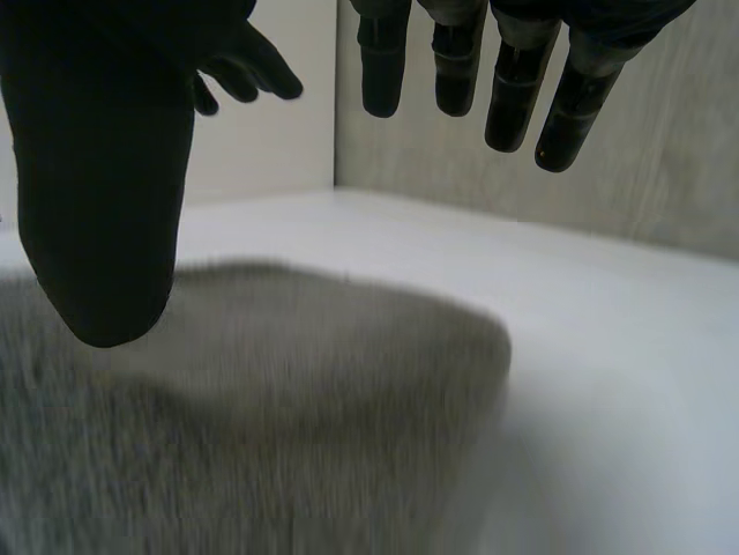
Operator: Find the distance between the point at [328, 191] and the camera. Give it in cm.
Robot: 90.4 cm
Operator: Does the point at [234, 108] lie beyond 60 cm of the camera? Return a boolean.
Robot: true
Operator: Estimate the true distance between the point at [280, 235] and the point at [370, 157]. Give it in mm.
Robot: 385 mm
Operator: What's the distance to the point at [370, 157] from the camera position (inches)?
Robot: 34.8 in
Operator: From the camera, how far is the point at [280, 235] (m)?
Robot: 0.562 m
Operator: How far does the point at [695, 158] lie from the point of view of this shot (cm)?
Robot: 53.8 cm
